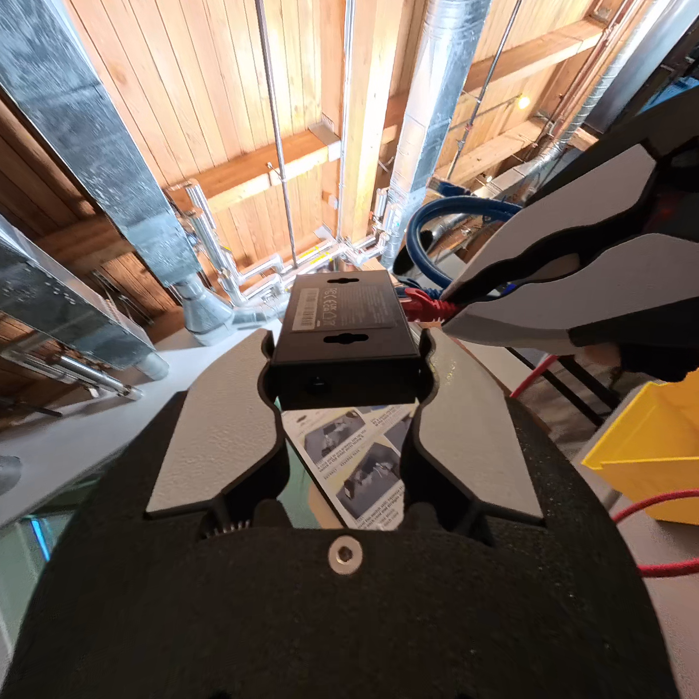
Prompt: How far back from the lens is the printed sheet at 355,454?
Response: 0.541 m

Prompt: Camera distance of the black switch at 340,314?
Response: 0.128 m

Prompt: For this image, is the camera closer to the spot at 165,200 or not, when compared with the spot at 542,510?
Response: no

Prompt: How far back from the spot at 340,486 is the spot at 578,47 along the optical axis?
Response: 3.263 m

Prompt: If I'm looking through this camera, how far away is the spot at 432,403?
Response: 0.086 m

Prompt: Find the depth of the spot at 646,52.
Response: 4.107 m

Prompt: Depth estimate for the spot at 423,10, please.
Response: 2.547 m

